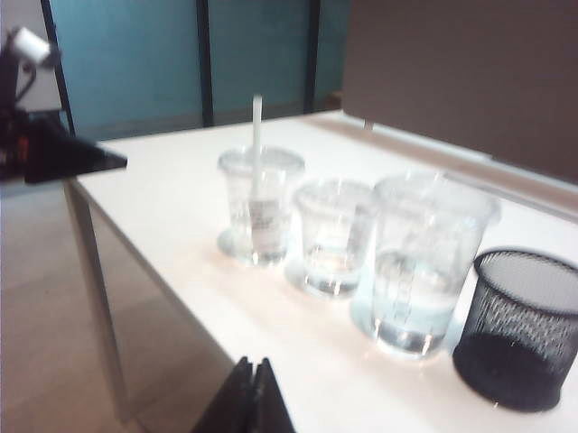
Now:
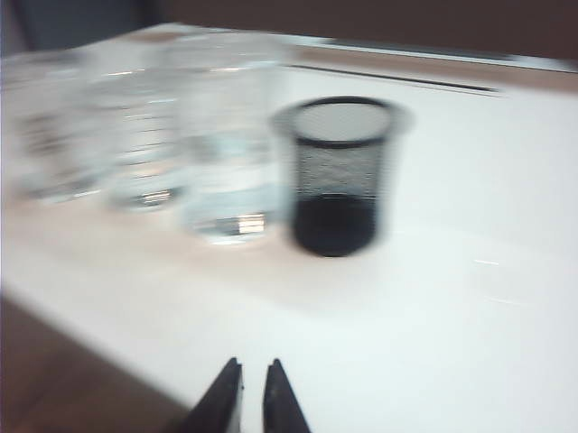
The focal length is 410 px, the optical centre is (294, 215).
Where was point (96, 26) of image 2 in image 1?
[266, 92]
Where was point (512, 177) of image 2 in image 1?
out of view
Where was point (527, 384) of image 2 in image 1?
out of view
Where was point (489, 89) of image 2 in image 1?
out of view
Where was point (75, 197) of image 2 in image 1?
[262, 266]
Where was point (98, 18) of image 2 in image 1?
[270, 86]
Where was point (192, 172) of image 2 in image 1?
[380, 283]
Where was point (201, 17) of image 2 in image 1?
[374, 115]
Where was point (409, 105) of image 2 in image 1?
out of view
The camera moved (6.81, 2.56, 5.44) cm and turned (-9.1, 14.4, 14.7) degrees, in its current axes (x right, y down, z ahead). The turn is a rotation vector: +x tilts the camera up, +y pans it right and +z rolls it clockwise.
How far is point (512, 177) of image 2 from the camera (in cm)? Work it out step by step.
Match in image 1: out of view, so can't triangulate
Depth by eye ~ 40.2 cm
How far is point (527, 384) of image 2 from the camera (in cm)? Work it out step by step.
Match in image 1: out of view, so can't triangulate
Depth by eye ~ 22.6 cm
